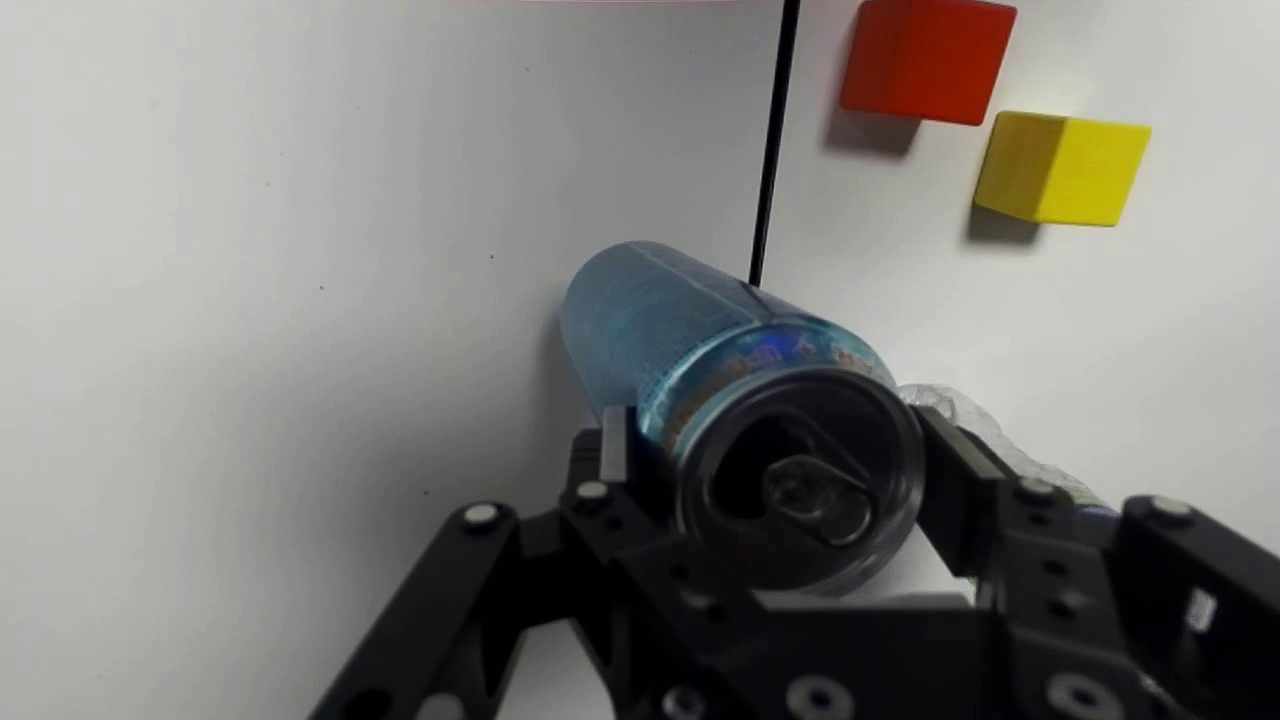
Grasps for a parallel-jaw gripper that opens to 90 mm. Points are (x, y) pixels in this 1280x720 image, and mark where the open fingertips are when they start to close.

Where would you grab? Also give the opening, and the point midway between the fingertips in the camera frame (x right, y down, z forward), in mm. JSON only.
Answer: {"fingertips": [[1024, 97], [1068, 228]], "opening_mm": 81, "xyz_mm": [221, -102, 362]}

